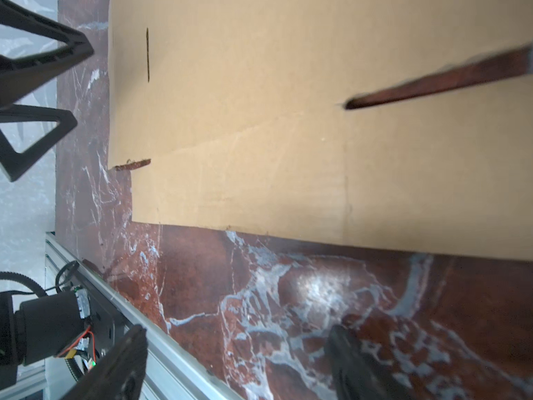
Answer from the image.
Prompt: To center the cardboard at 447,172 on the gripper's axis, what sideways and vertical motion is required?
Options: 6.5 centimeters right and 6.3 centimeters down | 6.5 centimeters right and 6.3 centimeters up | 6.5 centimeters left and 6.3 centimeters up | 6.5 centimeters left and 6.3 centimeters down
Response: 6.5 centimeters right and 6.3 centimeters up

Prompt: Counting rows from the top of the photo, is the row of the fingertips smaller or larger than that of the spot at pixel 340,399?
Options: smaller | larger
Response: smaller

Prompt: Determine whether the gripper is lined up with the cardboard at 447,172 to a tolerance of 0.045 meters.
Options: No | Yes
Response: No

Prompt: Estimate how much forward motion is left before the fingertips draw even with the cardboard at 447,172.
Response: 0.6 centimeters

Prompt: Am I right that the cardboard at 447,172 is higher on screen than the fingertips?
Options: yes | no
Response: yes

